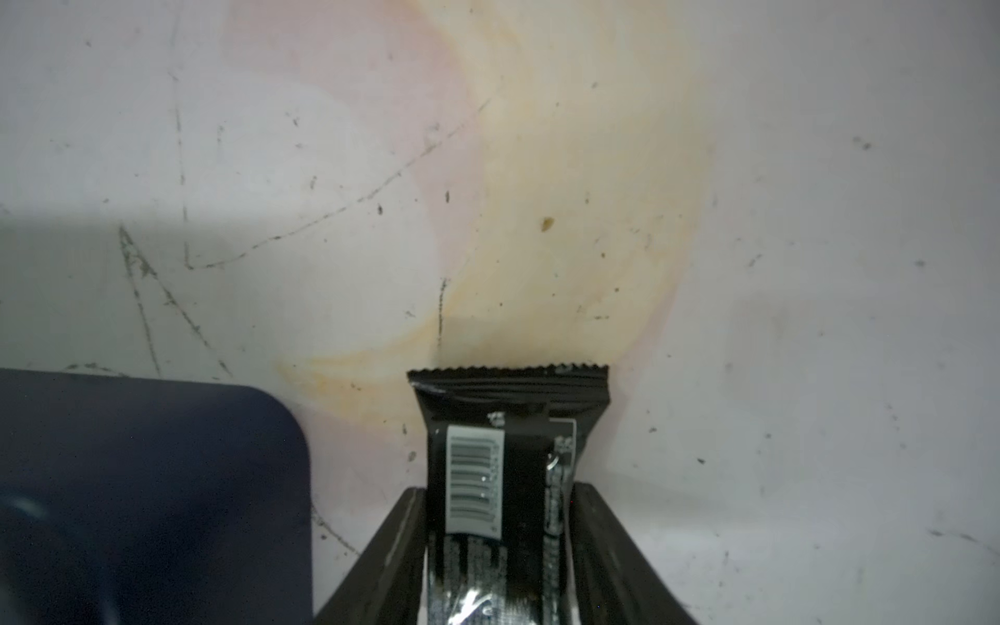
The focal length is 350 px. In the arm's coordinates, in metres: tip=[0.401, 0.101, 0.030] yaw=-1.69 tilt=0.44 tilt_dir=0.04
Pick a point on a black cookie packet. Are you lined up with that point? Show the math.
Black cookie packet: at (508, 422)
Going straight down, the gripper lands at: (497, 506)
Gap right in the image ≈ 0.003 m
Gap up in the image ≈ 0.024 m
Image right, in the arm's axes = (cos(yaw), sin(yaw)) = (cos(-1.69), sin(-1.69)) = (-0.119, -0.993)
Image up, in the arm's axes = (-sin(yaw), cos(yaw)) = (0.993, -0.119)
Move = gap right × image right + gap up × image up = 0.003 × (-0.119, -0.993) + 0.024 × (0.993, -0.119) = (0.023, -0.006) m
Goal = tip + move = (0.401, 0.101) + (0.023, -0.006) = (0.424, 0.095) m
Distance to move = √(0.023² + (-0.006)²) = 0.024 m
Lined up (within 0.02 m)? 0.024 ≥ 0.02, so no
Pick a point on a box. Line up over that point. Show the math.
Box: at (135, 487)
Going straight down, the gripper lands at: (497, 506)
Gap right in the image ≈ -0.068 m
Gap up in the image ≈ 0.018 m
Image right, in the arm's axes = (cos(yaw), sin(yaw)) = (cos(-1.69), sin(-1.69)) = (-0.119, -0.993)
Image up, in the arm's axes = (-sin(yaw), cos(yaw)) = (0.993, -0.119)
Move = gap right × image right + gap up × image up = -0.068 × (-0.119, -0.993) + 0.018 × (0.993, -0.119) = (0.026, 0.065) m
Goal = tip + move = (0.401, 0.101) + (0.026, 0.065) = (0.427, 0.166) m
Distance to move = √(0.026² + 0.065²) = 0.070 m
Lined up already (within 0.02 m)? 0.070 ≥ 0.02, so no
